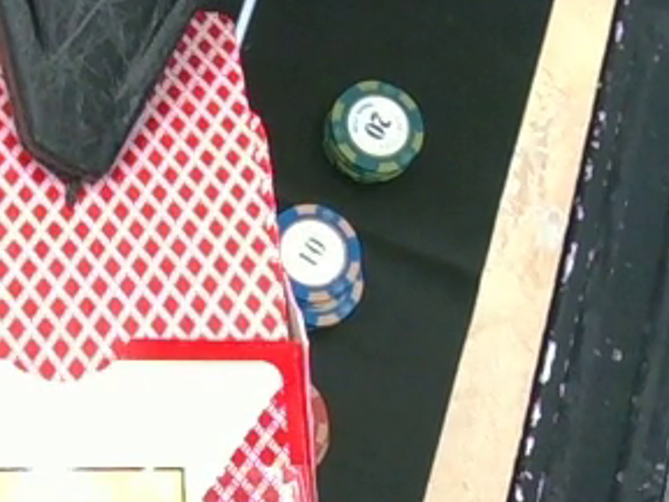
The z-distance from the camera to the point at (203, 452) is 12.2 cm.
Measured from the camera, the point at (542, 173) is 46.8 cm away.
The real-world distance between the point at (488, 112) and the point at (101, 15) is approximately 34.8 cm.
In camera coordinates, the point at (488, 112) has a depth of 46.8 cm.
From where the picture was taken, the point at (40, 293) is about 12.4 cm away.
